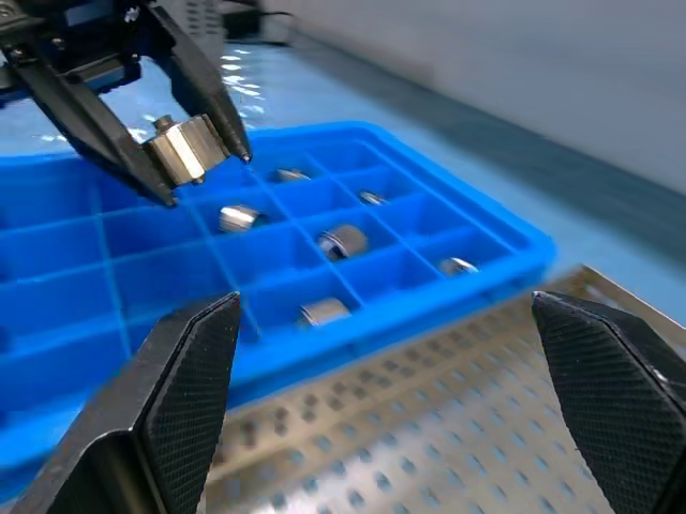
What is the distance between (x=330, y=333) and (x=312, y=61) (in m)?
0.739

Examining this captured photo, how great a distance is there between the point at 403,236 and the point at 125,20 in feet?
0.695

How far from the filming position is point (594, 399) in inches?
3.05

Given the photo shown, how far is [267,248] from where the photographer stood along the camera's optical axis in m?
0.261

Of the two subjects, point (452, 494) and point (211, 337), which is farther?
point (452, 494)

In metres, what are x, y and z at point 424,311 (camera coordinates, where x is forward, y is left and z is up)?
(0.198, -0.041, -0.025)

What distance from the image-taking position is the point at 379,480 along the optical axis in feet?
0.607

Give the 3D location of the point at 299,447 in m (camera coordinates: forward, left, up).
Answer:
(0.189, 0.017, -0.085)

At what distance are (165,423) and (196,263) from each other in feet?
0.612

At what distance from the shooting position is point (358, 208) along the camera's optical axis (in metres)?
0.287

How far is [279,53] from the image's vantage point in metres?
0.819

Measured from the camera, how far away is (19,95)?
15.8 cm

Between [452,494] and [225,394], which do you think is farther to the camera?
[452,494]

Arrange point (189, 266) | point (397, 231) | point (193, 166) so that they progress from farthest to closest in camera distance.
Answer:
point (397, 231), point (189, 266), point (193, 166)

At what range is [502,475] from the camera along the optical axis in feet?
0.634

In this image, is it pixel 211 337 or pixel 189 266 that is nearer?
pixel 211 337

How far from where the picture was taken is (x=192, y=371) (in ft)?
0.234

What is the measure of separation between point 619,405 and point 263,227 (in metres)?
0.213

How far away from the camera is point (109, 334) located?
7.52 inches

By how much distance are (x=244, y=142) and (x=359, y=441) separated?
5.67 inches

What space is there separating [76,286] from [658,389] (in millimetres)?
235

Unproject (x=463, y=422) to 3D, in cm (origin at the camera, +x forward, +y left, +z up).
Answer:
(21.1, -6.3, -8.3)

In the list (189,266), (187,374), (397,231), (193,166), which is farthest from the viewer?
(397,231)
